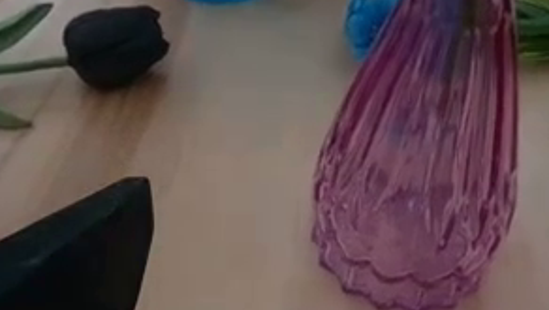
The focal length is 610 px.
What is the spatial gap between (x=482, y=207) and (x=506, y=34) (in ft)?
0.17

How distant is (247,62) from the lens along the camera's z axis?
30.7 centimetres

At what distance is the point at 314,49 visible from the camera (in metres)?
0.32

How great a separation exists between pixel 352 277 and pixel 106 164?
113mm

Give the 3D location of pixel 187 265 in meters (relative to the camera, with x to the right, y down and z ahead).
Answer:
(-0.030, 0.038, 0.220)

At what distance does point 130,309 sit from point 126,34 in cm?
19.2

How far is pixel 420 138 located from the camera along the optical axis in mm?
169

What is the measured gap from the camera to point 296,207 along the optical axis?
0.24 metres

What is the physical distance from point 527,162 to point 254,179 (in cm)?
11.8

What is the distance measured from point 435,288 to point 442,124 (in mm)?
58

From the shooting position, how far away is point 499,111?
166 millimetres

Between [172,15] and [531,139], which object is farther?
[172,15]

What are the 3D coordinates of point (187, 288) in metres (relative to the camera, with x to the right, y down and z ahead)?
(-0.029, 0.045, 0.213)

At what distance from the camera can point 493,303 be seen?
209 millimetres

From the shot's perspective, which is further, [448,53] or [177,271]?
[177,271]

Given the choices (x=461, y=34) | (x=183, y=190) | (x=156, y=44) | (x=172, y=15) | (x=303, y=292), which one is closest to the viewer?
(x=461, y=34)

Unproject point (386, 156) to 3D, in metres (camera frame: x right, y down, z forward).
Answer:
(0.033, 0.000, 0.175)

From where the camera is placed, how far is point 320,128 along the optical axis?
0.895ft

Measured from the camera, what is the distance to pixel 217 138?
0.27 metres

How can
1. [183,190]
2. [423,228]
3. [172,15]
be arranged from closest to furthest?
[423,228] < [183,190] < [172,15]

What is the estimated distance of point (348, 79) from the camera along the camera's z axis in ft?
0.98

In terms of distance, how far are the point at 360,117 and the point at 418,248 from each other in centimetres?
4.4

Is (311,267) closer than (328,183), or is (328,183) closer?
(328,183)
